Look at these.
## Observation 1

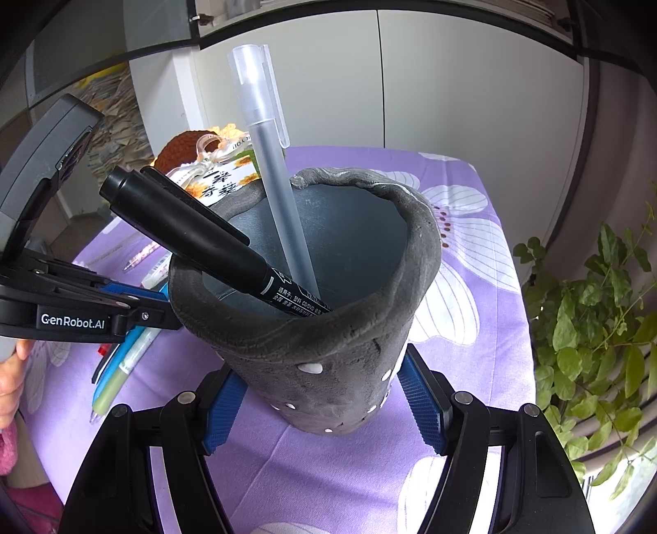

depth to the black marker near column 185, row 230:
0.047 m
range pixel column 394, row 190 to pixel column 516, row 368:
0.131 m
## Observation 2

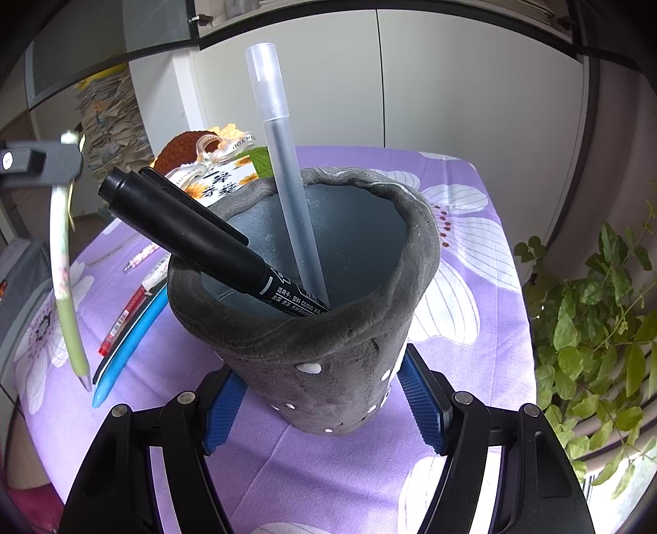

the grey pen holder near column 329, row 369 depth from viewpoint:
0.048 m
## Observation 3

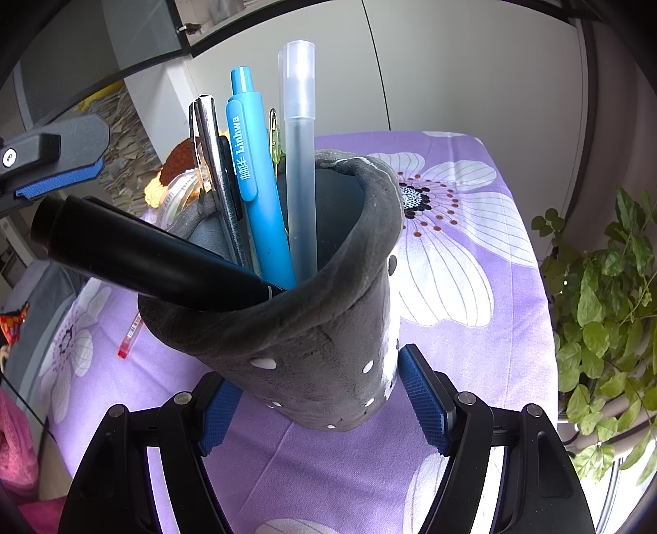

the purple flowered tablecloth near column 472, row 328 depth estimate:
0.122 m
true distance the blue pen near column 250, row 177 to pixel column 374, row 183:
0.032 m
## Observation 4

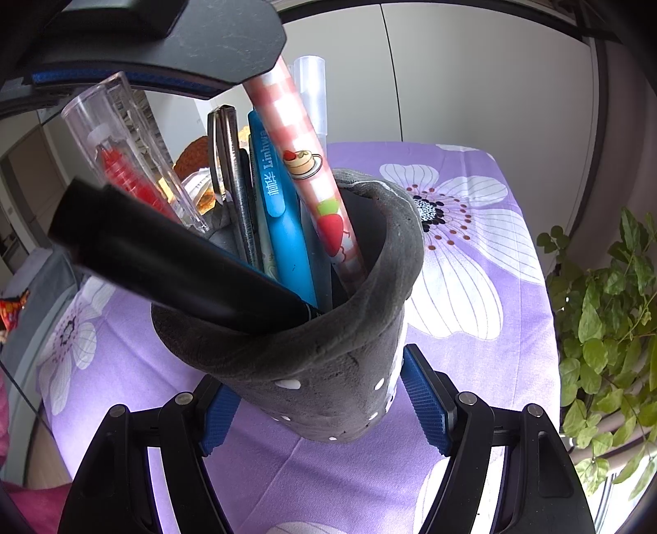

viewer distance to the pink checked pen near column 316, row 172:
0.056 m
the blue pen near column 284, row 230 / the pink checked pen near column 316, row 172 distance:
0.019 m
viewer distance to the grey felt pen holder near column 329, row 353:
0.049 m
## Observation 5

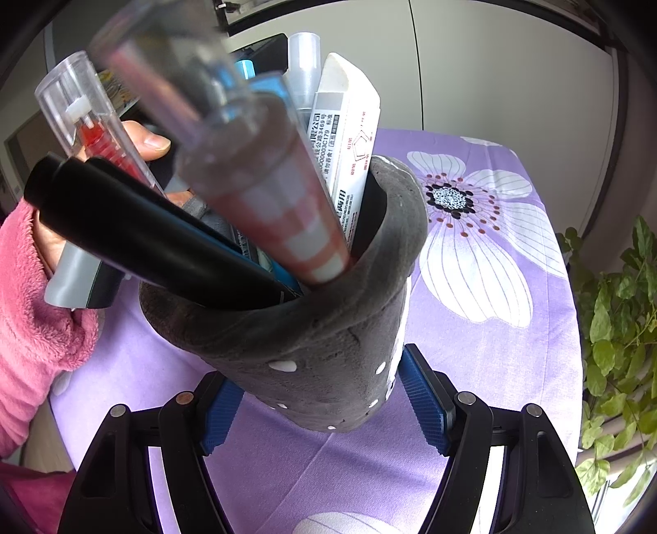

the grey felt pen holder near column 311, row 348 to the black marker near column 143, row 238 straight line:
0.032 m
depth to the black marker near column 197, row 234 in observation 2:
0.049 m
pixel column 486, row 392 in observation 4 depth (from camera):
0.104 m
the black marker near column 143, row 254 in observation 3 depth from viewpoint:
0.037 m
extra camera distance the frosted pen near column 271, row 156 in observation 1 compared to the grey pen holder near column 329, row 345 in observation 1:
0.029 m
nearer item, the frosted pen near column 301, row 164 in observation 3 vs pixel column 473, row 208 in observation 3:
the frosted pen near column 301, row 164 in observation 3
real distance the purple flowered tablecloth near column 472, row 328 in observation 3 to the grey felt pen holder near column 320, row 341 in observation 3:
0.112 m
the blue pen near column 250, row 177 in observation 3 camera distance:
0.060 m
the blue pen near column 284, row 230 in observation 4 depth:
0.068 m
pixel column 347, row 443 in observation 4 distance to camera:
0.103 m
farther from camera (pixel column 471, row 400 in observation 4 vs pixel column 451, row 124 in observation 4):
pixel column 451, row 124 in observation 4
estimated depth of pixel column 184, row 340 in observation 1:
0.152 m
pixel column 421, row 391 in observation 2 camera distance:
0.081 m
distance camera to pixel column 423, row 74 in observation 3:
0.378 m
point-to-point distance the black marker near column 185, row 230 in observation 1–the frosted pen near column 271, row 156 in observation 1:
0.038 m
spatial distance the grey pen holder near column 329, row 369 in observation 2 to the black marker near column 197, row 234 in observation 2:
0.039 m
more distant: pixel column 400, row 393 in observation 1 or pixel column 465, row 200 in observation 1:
pixel column 465, row 200 in observation 1
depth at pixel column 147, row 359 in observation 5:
0.145 m
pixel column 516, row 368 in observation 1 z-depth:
0.115 m
